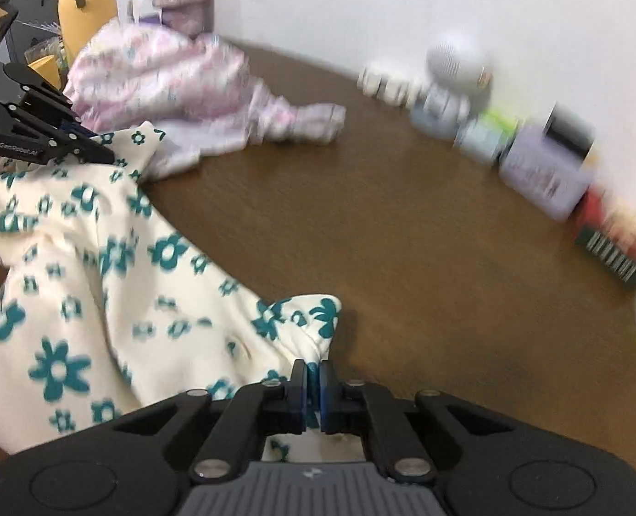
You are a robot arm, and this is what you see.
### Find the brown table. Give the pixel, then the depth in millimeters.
(406, 231), 274 mm

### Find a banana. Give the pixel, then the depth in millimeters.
The camera can't see the banana from here.

